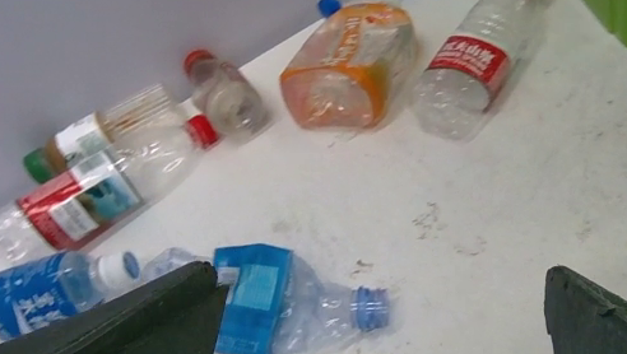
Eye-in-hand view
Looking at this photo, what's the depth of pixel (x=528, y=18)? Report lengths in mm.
The range from the camera to pixel (x=528, y=18) is 541 mm.
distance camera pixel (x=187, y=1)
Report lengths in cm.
Pixel (x=187, y=1) sits 64.8 cm from the camera.
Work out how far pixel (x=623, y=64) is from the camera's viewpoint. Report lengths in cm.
Looking through the camera, pixel (x=623, y=64) is about 49.5 cm away.
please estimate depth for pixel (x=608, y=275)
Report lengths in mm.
The estimated depth of pixel (x=608, y=275) from the camera is 371 mm.
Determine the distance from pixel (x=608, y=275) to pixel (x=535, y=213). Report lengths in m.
A string stretched from pixel (x=608, y=275) to pixel (x=535, y=213) would measure 0.078 m.
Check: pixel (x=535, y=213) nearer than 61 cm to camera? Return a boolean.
true
